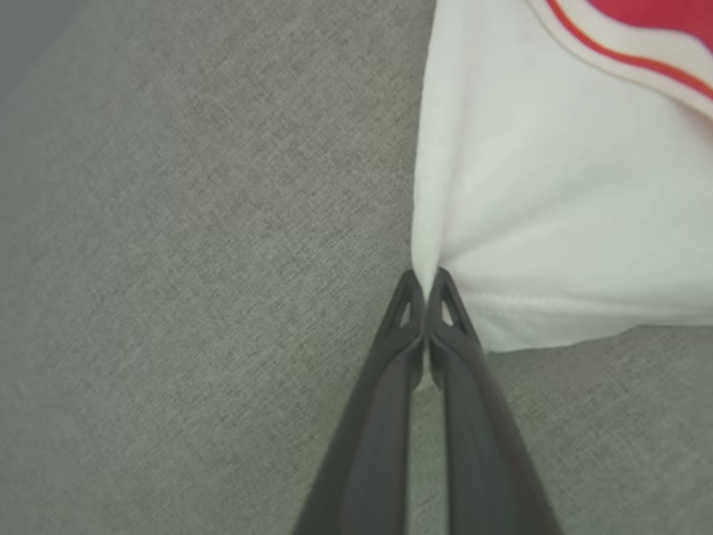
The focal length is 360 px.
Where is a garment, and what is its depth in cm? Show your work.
Position in the image: (601, 225)
Edges: (525, 347), (680, 104)
Apparent size = √((680 − 525)² + (347 − 104)²) = 288 px
True size ≈ 9.3 cm
Distance = focal length × true size ÷ apparent size = 360 × 9.3 ÷ 288 = 11.6 cm
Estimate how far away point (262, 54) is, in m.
0.148
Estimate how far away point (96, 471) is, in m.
0.159
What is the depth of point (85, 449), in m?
0.160
